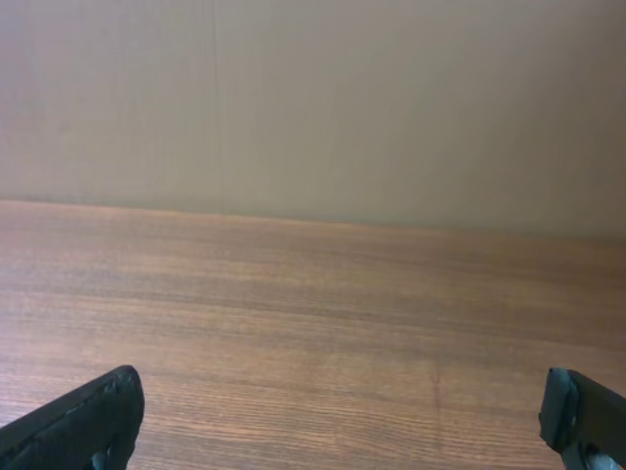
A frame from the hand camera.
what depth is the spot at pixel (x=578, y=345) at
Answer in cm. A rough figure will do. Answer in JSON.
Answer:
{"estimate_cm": 38}
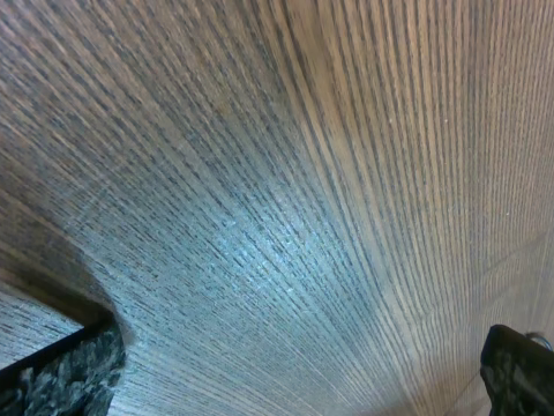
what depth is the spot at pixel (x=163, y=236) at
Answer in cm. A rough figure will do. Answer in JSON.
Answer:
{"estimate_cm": 9}
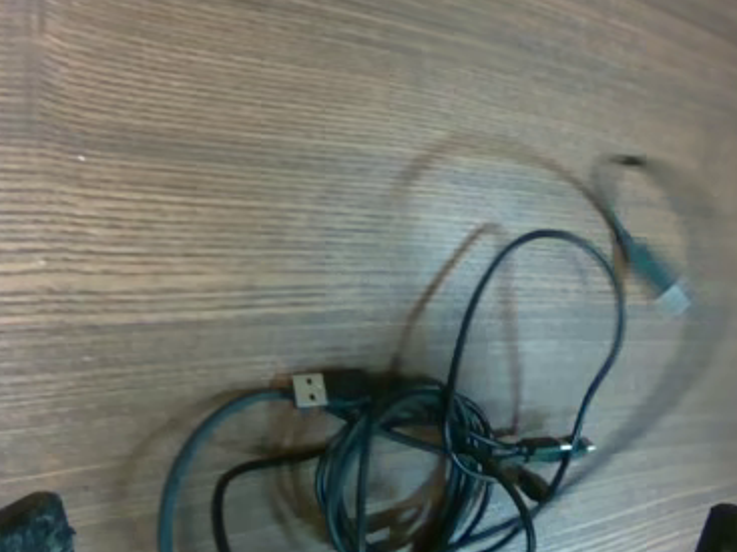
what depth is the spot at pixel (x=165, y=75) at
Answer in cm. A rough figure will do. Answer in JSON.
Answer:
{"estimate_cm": 21}
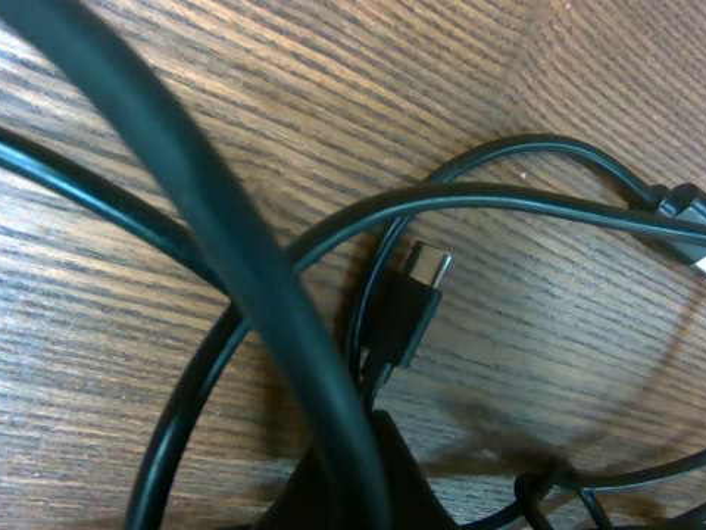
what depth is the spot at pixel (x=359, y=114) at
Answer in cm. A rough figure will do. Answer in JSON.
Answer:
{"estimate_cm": 8}
